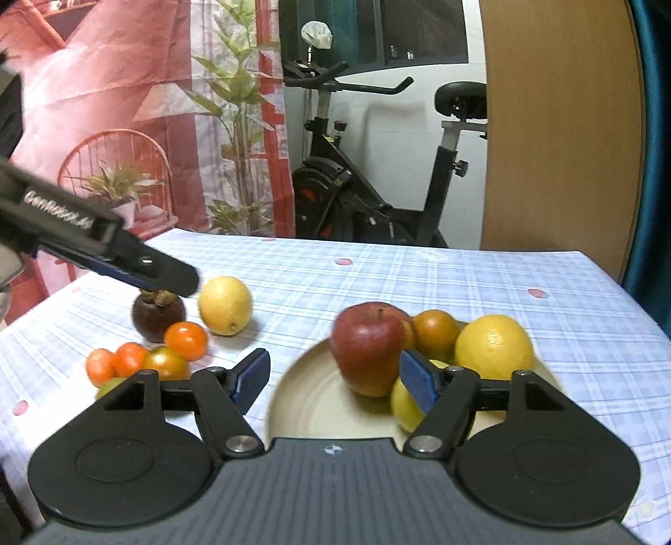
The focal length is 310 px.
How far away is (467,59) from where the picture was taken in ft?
3.058

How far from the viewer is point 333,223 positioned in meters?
1.341

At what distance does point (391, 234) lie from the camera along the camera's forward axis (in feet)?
3.485

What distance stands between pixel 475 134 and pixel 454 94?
16.49 inches

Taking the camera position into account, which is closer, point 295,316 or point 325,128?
point 295,316

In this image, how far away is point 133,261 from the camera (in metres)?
0.132

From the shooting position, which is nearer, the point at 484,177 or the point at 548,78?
the point at 548,78

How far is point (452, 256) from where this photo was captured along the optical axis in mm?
450

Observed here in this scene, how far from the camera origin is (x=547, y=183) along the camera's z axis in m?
0.449

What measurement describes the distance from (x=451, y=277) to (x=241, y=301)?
10.29 inches

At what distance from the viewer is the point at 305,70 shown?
3.773 ft

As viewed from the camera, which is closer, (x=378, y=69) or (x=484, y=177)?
(x=484, y=177)

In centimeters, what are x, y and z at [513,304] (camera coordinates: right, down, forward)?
(20.5, 3.3, 31.3)

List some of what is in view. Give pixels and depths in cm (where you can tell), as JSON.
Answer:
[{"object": "exercise bike", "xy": [357, 183], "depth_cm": 119.0}, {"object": "wooden panel", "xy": [558, 126], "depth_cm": 39.1}, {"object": "red apple", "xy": [367, 346], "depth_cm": 19.0}, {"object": "green fruit", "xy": [405, 403]}, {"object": "dark mangosteen", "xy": [158, 317], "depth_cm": 26.5}, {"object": "yellow lemon", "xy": [493, 348], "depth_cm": 17.8}]

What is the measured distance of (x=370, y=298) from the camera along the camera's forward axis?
0.352 meters

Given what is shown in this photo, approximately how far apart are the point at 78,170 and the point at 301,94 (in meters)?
1.220

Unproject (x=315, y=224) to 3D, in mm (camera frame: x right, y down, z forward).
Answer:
(-76, -231, 1384)

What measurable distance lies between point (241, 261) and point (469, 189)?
3.349 ft
